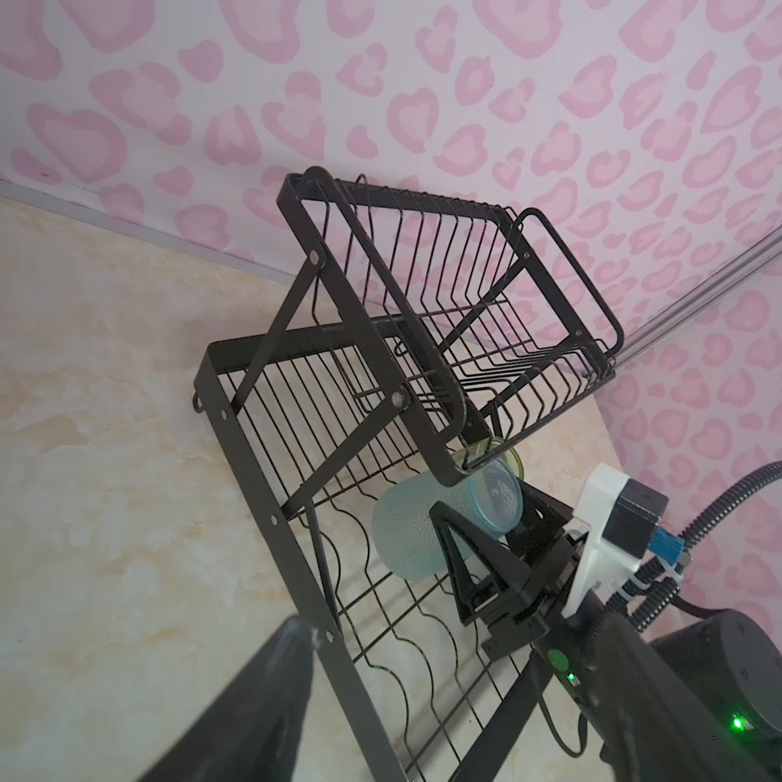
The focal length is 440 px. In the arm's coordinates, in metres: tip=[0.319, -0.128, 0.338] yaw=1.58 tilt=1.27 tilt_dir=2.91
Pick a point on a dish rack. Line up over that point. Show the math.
Dish rack: pixel (339, 403)
Spot straight below the gripper: (159, 745)
Gap right in the image ~ 0.069 m
Gap up in the image ~ 0.300 m
Image right, in the arm's axes = (cos(yaw), sin(yaw)) = (cos(1.58), sin(1.58)) = (-0.009, 1.000)
Image up, in the arm's axes = (-sin(yaw), cos(yaw)) = (-1.000, -0.009)
Move = gap right * image right + gap up * image up = 0.069 * (-0.009, 1.000) + 0.300 * (-1.000, -0.009) = (-0.301, 0.066) m
New position = tip + move = (0.319, -0.128) + (-0.301, 0.066) = (0.018, -0.062) m
Distance to move = sqrt((-0.301)**2 + 0.066**2) = 0.308 m
Lined up before moving (within 0.02 m)? 0.308 >= 0.02, so no
